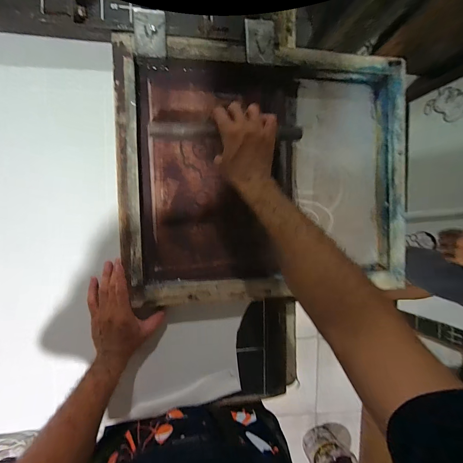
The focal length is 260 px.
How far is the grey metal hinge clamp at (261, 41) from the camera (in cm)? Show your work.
Endpoints: (259, 18), (259, 64)
True size ≈ 8.1 cm
Size in pixels = 64 - 18 = 46 px
Distance from the camera = focal length · true size / size in pixels = 260 · 8.1 / 46 = 45.8 cm
